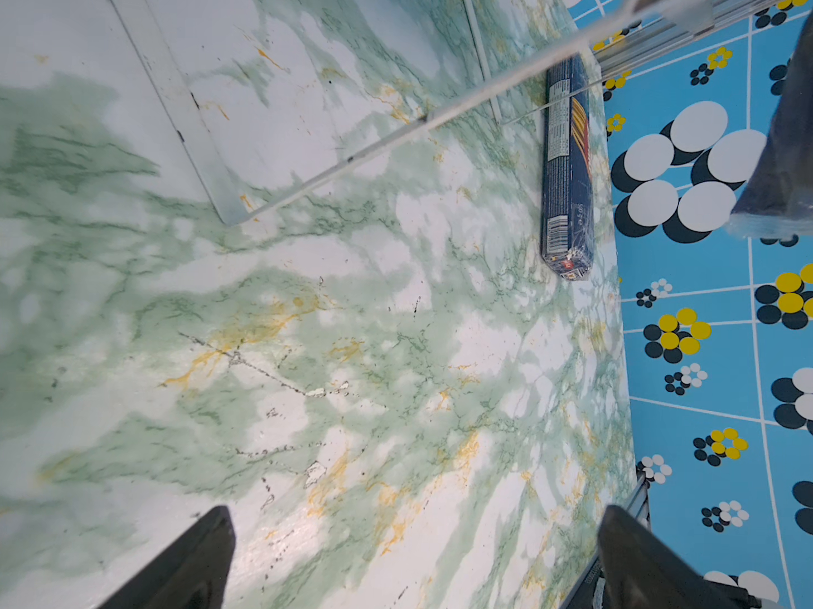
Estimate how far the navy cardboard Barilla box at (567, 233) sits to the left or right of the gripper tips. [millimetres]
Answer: 165 millimetres right
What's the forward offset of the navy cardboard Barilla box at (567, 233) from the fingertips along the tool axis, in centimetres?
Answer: 32.1 centimetres
